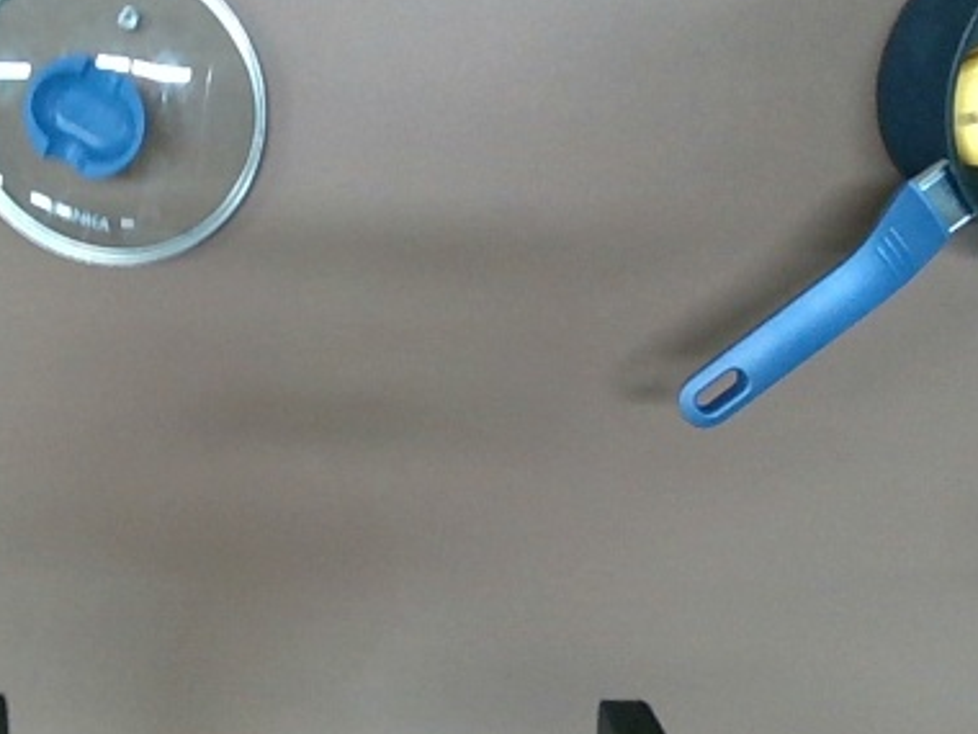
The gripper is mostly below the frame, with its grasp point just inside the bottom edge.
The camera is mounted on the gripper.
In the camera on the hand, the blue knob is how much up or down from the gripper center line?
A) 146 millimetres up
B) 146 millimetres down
A
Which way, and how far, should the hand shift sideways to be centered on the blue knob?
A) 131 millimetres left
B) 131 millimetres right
A
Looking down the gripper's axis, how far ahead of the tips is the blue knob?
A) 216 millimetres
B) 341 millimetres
B
